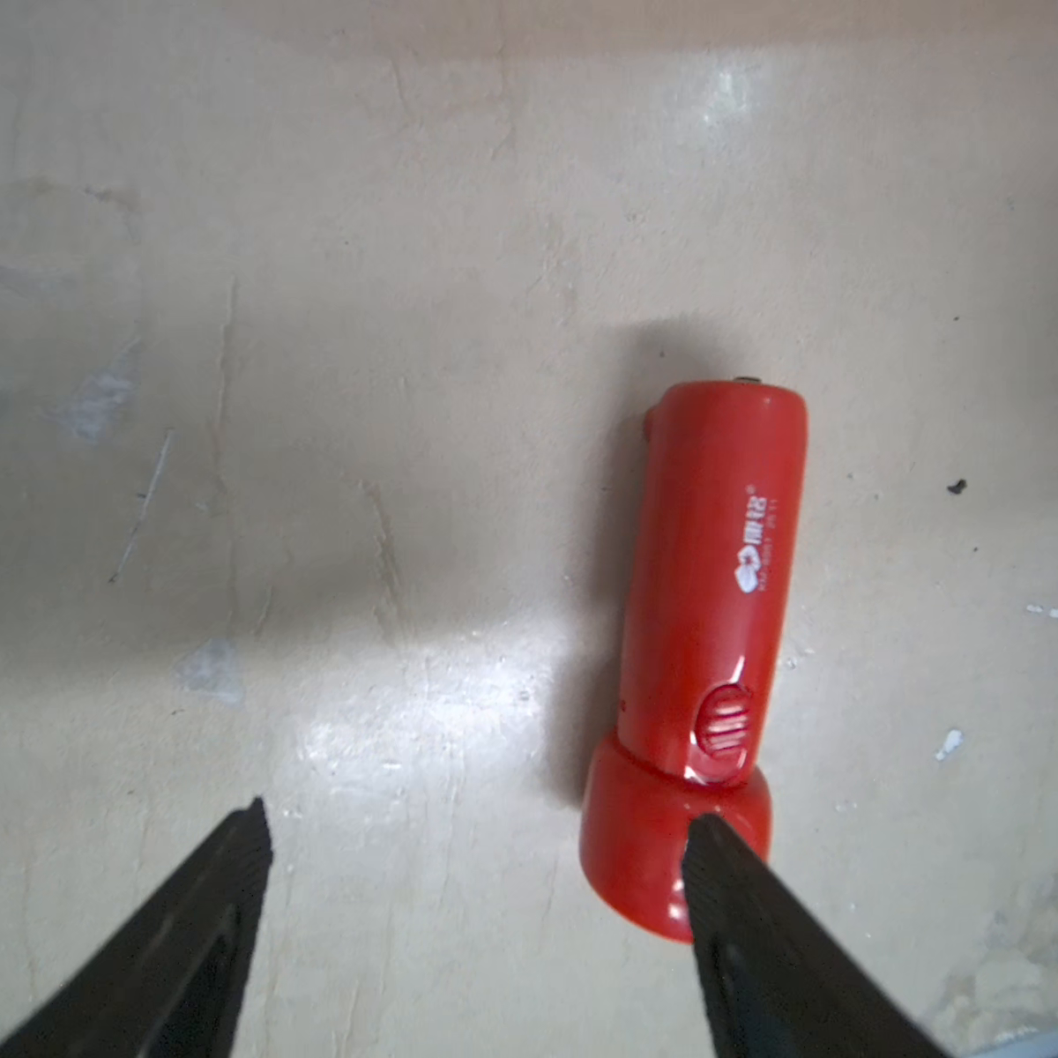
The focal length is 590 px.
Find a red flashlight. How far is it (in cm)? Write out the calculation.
Location: (728, 431)
Edge pixels: (665, 936), (717, 381)
Size in pixels = sqrt((717 - 665)^2 + (936 - 381)^2) = 557 px
Physical size: about 12.3 cm
Distance = focal length * physical size / size in pixels = 590 * 12.3 / 557 = 13.0 cm
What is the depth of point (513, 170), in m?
0.15
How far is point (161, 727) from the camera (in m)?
0.15
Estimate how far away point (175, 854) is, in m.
0.16
